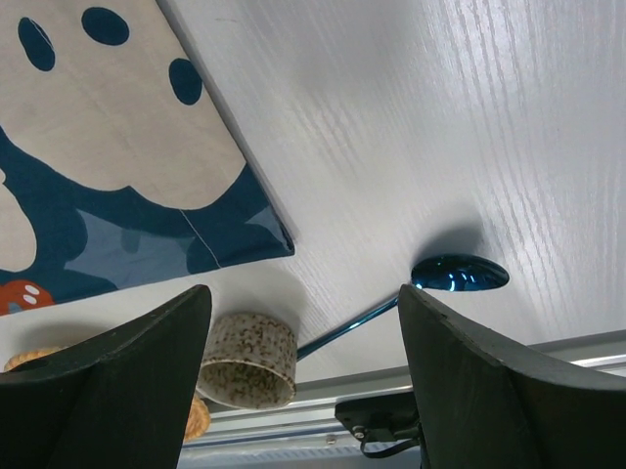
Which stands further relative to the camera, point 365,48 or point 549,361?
point 365,48

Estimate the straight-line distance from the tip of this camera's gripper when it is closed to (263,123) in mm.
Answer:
74

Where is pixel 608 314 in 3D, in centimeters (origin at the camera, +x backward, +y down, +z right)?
(-23.6, 4.8, 18.4)

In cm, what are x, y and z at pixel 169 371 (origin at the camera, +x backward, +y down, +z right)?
(-10.4, 3.6, -3.9)

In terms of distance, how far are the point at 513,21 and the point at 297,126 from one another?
8.8 cm

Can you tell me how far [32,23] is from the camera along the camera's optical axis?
0.146 m

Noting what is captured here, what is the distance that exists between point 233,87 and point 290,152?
37mm

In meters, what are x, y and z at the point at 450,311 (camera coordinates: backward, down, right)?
(-0.113, 0.022, 0.041)

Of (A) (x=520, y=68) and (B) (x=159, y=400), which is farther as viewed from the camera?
(A) (x=520, y=68)

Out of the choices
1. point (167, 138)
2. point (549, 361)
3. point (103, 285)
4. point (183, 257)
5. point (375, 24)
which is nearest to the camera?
point (549, 361)

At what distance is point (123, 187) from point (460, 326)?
0.570 feet

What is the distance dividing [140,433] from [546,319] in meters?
0.247

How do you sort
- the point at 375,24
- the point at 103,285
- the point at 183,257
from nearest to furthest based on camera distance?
the point at 375,24
the point at 183,257
the point at 103,285

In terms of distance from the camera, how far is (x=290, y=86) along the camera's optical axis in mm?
155

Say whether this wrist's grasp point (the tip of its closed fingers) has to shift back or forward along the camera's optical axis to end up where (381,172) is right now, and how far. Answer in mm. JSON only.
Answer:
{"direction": "forward", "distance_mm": 30}

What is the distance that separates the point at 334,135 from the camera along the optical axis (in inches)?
6.62

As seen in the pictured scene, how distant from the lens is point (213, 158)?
18.0cm

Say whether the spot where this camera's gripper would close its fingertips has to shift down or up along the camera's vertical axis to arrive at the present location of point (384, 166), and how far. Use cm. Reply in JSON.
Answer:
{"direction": "up", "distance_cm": 5.3}

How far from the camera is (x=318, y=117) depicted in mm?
163

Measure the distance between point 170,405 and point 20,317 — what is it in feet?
0.867

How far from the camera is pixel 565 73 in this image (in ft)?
0.469

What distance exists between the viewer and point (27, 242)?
0.232 metres

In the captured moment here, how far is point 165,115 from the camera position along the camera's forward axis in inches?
6.59

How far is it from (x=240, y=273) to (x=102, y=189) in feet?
0.292

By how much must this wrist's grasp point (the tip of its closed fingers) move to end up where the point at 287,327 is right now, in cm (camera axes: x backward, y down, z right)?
(-12.3, 4.4, -1.5)

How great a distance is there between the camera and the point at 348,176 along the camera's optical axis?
18.2 cm

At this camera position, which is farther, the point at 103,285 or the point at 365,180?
the point at 103,285
